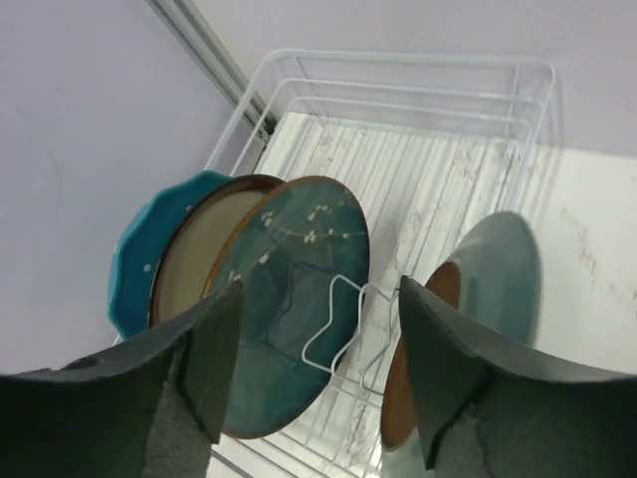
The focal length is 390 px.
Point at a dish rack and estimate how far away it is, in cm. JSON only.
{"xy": [428, 134], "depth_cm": 47.5}
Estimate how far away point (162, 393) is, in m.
0.076
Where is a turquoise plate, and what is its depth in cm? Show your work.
Position in the image: (144, 239)
Opposite edges: (112, 322), (192, 177)
Size in pixels = sqrt((192 - 112)^2 + (322 - 177)^2) = 166 px
True size: about 13.5 cm
Distance = focal length * true size / size in pixels = 390 * 13.5 / 166 = 31.7 cm
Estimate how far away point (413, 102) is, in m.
0.438
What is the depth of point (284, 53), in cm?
45.2
